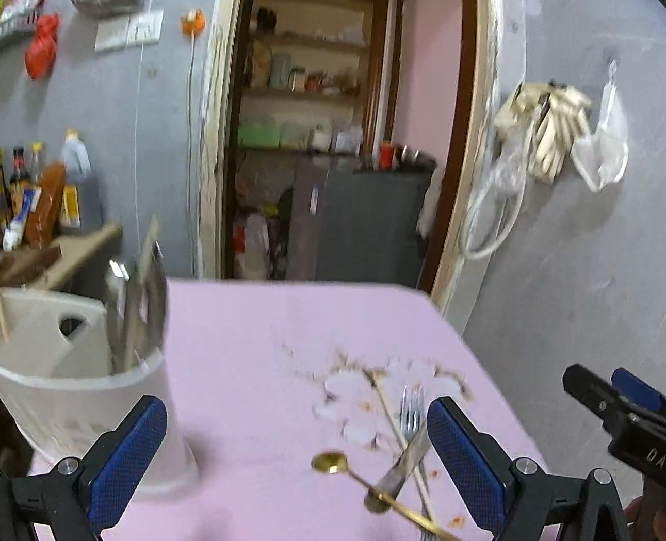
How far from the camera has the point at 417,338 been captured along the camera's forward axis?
0.403 meters

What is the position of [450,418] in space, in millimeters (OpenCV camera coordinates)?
(39, 46, 90)

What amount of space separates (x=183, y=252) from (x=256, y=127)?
4.024 feet

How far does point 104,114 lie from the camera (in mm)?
537

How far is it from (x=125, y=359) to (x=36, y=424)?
0.099 metres

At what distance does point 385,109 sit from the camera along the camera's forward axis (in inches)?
69.07

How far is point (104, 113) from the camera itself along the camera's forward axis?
537mm

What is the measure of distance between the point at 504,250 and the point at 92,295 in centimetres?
119.9

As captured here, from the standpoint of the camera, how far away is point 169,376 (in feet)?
0.884

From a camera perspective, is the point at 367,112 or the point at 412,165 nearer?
the point at 412,165

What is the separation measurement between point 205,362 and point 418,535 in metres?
0.259

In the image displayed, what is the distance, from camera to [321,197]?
115.1 cm

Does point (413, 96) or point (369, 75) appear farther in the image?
point (369, 75)

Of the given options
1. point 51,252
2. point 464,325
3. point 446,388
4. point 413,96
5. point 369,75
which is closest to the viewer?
point 446,388

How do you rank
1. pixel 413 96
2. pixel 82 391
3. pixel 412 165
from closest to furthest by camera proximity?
pixel 82 391
pixel 412 165
pixel 413 96

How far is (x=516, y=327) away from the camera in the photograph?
0.788 m

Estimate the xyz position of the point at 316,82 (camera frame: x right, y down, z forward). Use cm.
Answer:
(-7.1, -120.0, 176.9)

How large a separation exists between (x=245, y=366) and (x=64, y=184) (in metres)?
0.607

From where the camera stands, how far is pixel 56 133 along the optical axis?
0.508m

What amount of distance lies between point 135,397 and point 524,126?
889 millimetres

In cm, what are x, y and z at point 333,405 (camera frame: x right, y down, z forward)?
(0.2, 12.6, 28.2)

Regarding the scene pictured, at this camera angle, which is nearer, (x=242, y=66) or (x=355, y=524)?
(x=355, y=524)

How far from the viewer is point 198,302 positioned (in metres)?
0.387
